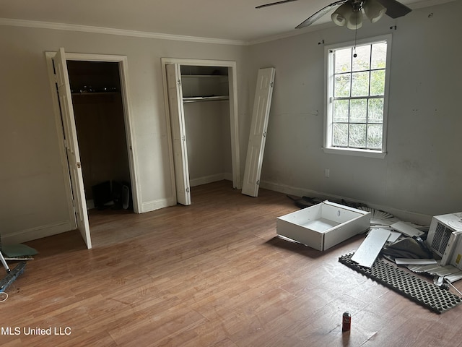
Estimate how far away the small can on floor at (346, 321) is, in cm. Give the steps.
Endpoints: (346, 311), (346, 331)
Physical size ≈ 13.6 cm
Size in pixels = 331 - 311 = 20 px
Focal length ≈ 340 px
Distance from the camera = focal length * physical size / size in pixels = 340 * 13.6 / 20 = 231.2 cm
